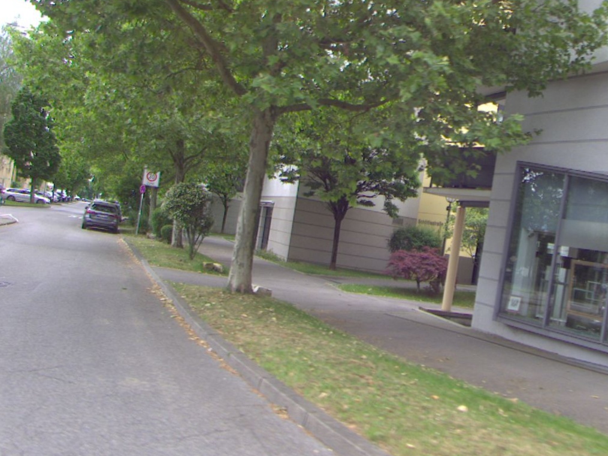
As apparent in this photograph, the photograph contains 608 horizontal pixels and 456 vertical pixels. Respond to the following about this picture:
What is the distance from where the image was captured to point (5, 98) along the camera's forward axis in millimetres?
74457

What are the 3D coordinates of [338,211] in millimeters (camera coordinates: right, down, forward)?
(1586, -672, 25730)

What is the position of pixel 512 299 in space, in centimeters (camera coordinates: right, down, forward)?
(443, 146, 1205)

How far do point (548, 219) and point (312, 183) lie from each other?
18.0 m

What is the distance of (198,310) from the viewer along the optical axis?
9246 millimetres

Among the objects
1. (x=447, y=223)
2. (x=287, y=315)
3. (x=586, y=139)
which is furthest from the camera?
(x=447, y=223)

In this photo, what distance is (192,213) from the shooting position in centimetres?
1942

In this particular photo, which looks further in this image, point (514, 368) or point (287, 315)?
point (287, 315)

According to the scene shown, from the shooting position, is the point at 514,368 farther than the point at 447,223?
No

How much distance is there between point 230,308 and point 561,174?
21.9ft

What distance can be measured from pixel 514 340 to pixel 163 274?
28.5 ft

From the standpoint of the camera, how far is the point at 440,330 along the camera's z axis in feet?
39.5

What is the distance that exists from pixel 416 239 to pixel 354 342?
18.0 metres

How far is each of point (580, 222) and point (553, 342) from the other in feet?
7.71

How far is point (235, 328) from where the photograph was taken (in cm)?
800

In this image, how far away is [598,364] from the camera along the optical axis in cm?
1011

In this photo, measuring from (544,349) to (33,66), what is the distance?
61.7 ft

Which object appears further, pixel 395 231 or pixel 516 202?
pixel 395 231

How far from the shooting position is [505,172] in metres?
12.8

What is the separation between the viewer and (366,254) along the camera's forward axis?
29865 millimetres

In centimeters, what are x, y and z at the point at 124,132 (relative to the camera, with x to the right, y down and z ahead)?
(-551, -287, 1976)

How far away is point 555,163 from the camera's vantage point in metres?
11.5

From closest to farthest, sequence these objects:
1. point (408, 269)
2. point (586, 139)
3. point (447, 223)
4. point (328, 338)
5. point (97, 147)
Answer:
point (328, 338), point (586, 139), point (408, 269), point (447, 223), point (97, 147)
